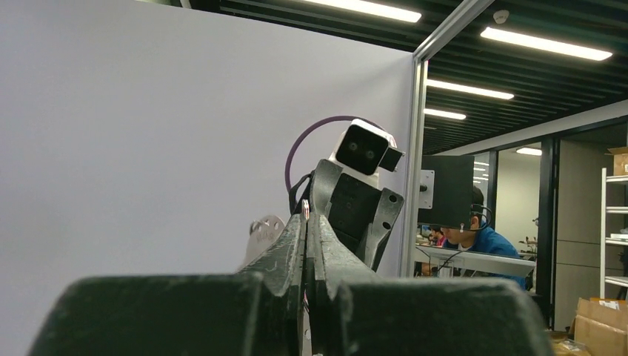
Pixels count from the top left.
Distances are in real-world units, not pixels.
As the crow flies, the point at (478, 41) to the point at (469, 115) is 2.0 m.
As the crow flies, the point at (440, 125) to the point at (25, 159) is 5.4 m.
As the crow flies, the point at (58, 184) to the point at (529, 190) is 5.3 m.
